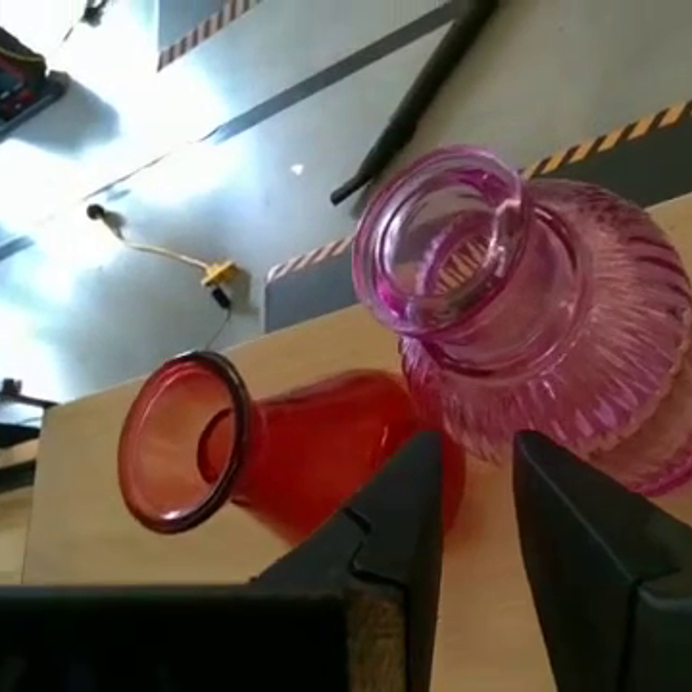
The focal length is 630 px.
<question>Scanning sideways across the image, starting from which edge, right or left, would the ribbed pink vase at pixel column 521, row 277 turn up sooner?</question>
<answer>Right</answer>
<question>To shift a digital zoom from framing the ribbed pink vase at pixel column 521, row 277 to framing the red vase at pixel column 283, row 452, which horizontal direction must the view pan in the image, left or right?</question>
<answer>Left</answer>
